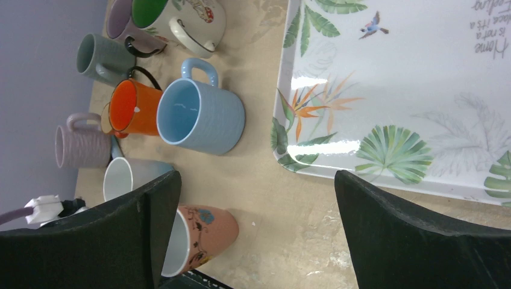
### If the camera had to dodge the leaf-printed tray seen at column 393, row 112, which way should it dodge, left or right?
Left

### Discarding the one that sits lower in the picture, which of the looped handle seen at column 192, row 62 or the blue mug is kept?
The looped handle

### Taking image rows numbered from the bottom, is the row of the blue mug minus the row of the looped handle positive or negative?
Negative

